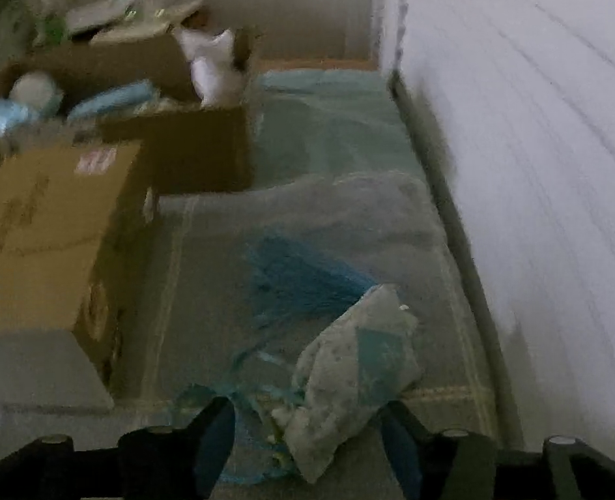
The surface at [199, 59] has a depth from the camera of 13.1 inches.
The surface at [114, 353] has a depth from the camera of 7.8 inches.
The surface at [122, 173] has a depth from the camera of 8.9 inches.
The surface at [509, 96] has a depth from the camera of 8.6 inches.
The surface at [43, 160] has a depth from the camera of 9.3 inches.
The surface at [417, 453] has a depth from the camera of 3.7 inches.
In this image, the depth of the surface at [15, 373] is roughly 6.8 inches.
